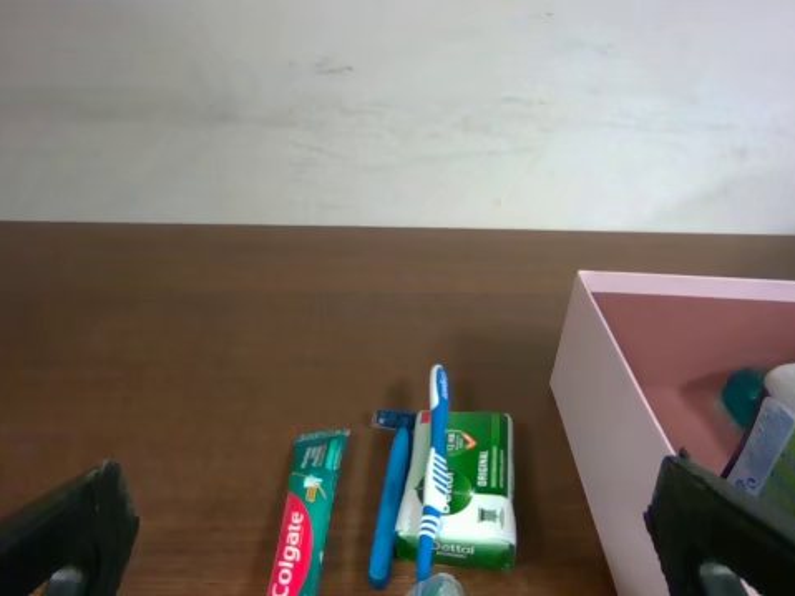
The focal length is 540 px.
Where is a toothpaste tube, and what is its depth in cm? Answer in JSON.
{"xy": [319, 447], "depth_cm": 31.1}
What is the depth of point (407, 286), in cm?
50.7
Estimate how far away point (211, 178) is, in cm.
58.9
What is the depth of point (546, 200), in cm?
61.6
